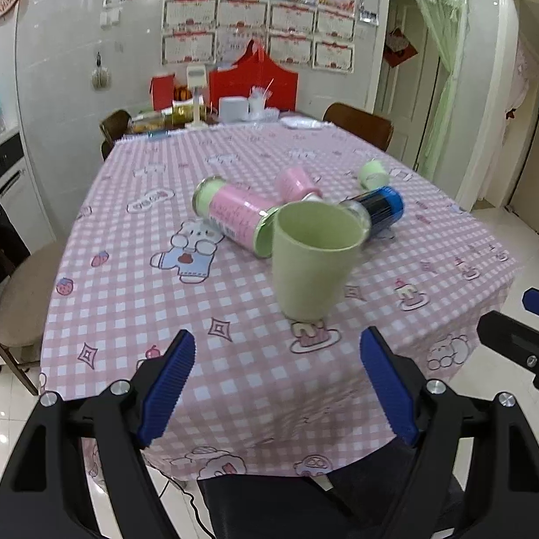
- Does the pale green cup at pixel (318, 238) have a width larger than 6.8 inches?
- Nope
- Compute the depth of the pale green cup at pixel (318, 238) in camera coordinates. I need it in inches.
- 10.6 inches
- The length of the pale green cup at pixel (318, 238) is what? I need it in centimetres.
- 11.9 centimetres
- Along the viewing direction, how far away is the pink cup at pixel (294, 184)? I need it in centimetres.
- 41.4 centimetres
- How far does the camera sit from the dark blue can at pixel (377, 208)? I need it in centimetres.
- 35.8 centimetres
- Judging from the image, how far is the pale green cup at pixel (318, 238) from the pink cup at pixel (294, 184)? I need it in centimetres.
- 17.4 centimetres
